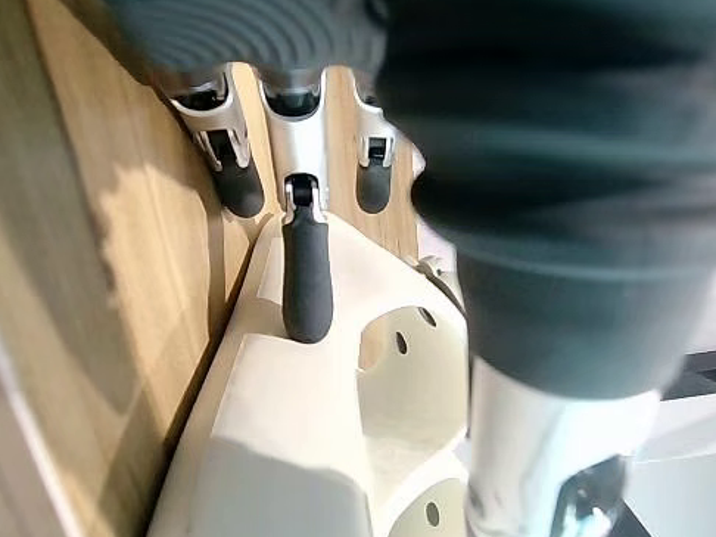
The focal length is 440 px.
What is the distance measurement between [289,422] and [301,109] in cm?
7.5

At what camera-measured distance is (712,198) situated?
0.162 ft

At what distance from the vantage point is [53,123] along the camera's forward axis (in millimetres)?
61

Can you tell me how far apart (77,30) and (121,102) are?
14 mm

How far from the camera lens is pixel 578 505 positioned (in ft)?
0.223

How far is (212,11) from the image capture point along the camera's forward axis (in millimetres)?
61

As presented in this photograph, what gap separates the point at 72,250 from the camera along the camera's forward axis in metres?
0.062

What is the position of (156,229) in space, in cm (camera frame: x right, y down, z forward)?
(-4.2, -0.8, 9.1)

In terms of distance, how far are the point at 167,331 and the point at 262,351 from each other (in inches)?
0.98

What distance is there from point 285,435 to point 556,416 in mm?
52

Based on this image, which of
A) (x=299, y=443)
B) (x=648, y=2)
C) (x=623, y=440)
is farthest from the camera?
(x=299, y=443)

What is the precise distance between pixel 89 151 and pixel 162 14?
2.4 cm

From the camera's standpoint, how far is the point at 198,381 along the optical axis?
10.6 centimetres

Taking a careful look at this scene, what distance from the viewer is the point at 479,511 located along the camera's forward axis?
0.252ft

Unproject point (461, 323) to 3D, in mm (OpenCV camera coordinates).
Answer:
(44, 23, 190)

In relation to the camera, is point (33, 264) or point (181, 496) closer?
point (33, 264)

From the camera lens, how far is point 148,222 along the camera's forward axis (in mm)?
87

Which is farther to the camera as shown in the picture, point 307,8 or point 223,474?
point 223,474

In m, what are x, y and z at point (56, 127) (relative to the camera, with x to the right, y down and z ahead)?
(-0.042, -0.020, 0.062)

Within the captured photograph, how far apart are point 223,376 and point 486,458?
59mm

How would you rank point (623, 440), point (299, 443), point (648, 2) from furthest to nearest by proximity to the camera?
point (299, 443), point (623, 440), point (648, 2)

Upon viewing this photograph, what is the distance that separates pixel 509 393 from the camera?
0.064m

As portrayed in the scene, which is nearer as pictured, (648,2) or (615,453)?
(648,2)
